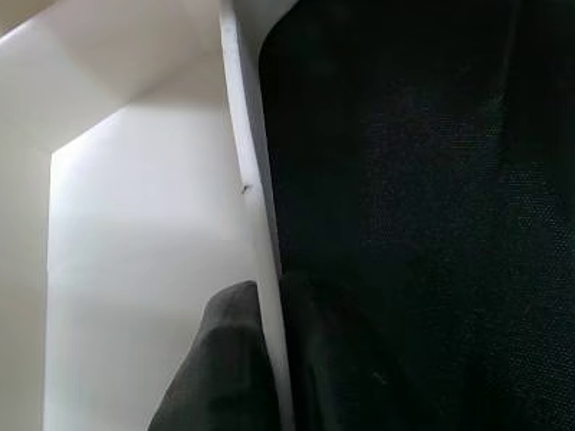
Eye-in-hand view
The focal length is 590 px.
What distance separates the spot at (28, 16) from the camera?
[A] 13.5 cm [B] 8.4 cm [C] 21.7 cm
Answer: A
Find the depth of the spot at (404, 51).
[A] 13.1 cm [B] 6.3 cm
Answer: A
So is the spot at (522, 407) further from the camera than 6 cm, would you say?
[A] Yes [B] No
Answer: A
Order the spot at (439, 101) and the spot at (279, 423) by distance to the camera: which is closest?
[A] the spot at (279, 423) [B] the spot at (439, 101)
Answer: A
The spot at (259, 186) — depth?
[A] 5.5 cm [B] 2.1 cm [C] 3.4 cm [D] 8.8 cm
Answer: D
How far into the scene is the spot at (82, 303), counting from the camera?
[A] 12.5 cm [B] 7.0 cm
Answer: A
